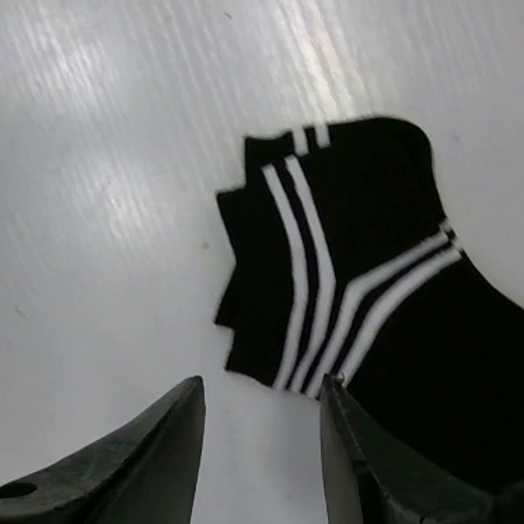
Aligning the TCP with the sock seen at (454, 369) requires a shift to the right.
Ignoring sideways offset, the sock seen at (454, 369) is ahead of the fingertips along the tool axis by 4.2 centimeters.
